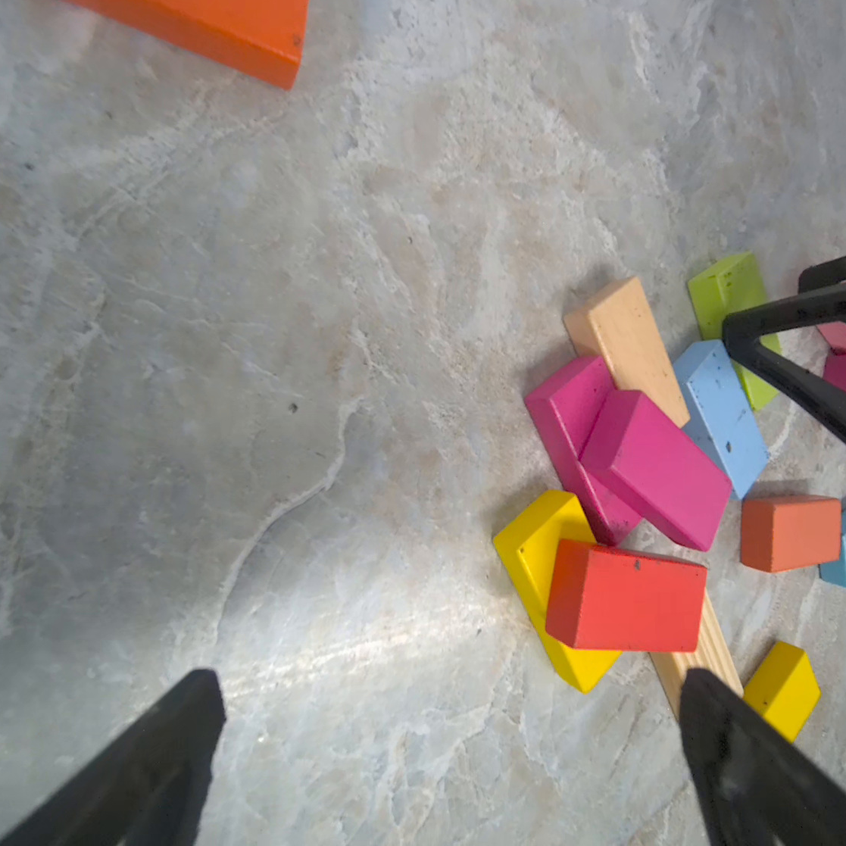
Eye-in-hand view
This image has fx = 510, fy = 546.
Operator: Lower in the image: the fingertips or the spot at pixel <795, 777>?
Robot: The spot at pixel <795, 777> is lower in the image.
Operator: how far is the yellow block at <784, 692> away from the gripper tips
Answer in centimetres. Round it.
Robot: Measured from the fingertips, the yellow block at <784, 692> is 22 cm away.
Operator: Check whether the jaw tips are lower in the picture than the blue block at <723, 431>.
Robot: Yes.
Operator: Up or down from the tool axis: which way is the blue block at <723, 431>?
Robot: For pointing at the blue block at <723, 431>, the required vertical shift in the end effector's frame is down.
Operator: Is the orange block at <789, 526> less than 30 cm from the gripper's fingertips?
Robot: Yes.
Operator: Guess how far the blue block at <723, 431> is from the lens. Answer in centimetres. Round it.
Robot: By my estimate, the blue block at <723, 431> is 22 cm from the camera.
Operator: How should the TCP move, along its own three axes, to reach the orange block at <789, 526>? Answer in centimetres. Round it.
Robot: Measured from the fingertips in the gripper's own frame, the orange block at <789, 526> lies 16 cm right, 7 cm down and 12 cm forward.
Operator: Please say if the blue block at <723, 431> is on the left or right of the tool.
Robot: To reach the blue block at <723, 431>, the hand has to go right.
